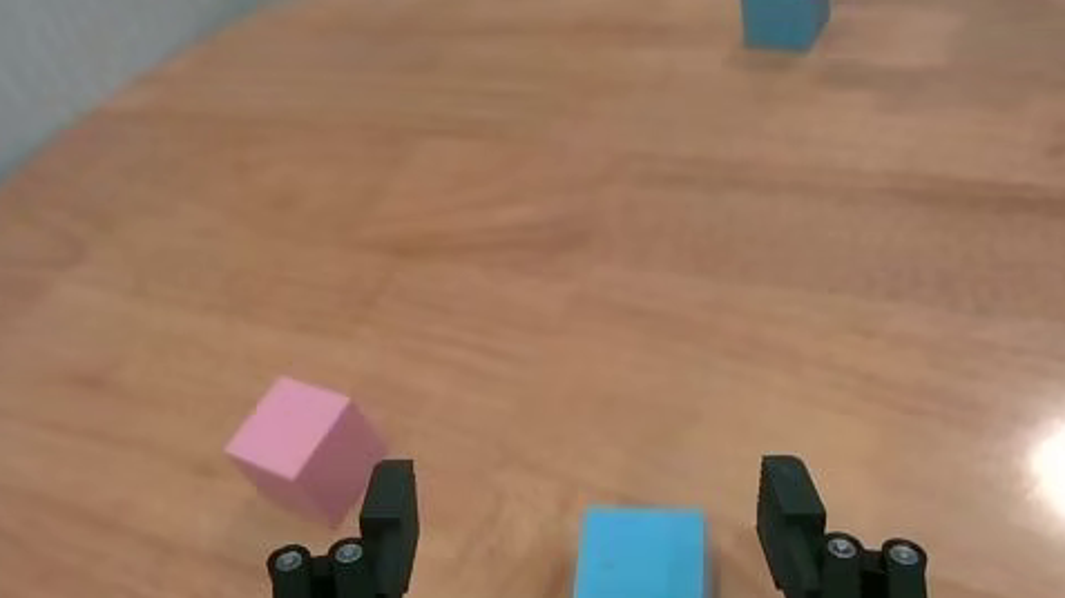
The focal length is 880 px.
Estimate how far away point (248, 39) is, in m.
0.54
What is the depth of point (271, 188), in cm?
41.3
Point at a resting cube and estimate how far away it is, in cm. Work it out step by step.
Pixel: (306, 447)
Edge pixels: (271, 498), (348, 400)
Apparent span = √((348 - 271)² + (498 - 400)²) = 125 px
Real span ≈ 3.9 cm
Distance from the camera = focal length · real span / apparent span = 880 · 3.9 / 125 = 27.5 cm
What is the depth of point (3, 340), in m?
0.38
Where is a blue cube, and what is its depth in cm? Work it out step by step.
Pixel: (639, 592)
Edge pixels: (577, 575), (706, 575)
Apparent span = 706 - 577 = 129 px
Real span ≈ 3.0 cm
Distance from the camera = focal length · real span / apparent span = 880 · 3.0 / 129 = 20.5 cm
